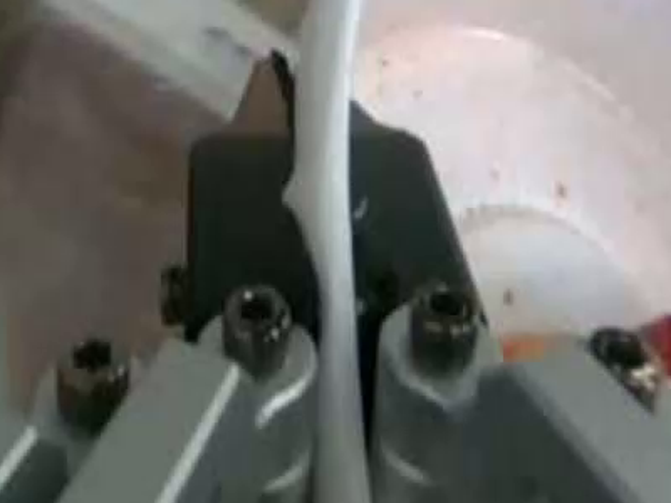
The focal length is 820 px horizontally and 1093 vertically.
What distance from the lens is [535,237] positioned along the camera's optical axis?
0.24m

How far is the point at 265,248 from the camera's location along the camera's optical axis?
11.6 cm

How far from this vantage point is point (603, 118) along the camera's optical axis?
0.25 m

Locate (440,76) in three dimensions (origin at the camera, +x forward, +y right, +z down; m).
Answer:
(0.228, 0.028, -0.037)

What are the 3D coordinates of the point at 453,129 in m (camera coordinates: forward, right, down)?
(0.227, 0.031, -0.025)

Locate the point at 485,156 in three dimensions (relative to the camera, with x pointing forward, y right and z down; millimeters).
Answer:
(231, 40, -20)

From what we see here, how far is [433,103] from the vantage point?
0.741ft

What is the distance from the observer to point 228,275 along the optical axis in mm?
111

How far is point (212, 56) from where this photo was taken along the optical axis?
0.969 ft

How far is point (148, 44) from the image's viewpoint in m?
0.28

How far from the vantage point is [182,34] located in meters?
0.29

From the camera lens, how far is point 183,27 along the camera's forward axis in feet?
0.97

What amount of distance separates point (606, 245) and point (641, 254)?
0.01m
